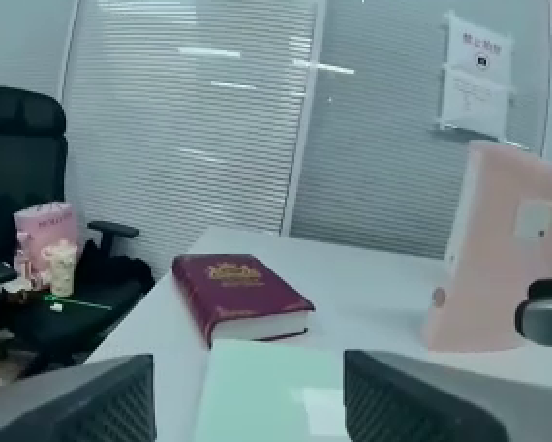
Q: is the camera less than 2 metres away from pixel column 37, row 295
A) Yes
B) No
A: A
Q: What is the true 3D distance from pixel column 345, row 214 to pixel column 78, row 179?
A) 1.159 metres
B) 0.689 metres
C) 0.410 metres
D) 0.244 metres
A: A
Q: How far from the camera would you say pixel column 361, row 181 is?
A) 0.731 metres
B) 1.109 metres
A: B
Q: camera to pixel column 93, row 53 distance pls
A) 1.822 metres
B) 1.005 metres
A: B
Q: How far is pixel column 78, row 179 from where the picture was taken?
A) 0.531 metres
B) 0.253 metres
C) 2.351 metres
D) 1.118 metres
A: D
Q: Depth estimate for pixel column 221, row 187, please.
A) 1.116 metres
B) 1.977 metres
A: A
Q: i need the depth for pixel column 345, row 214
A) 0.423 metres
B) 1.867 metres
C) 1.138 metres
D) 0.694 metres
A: C
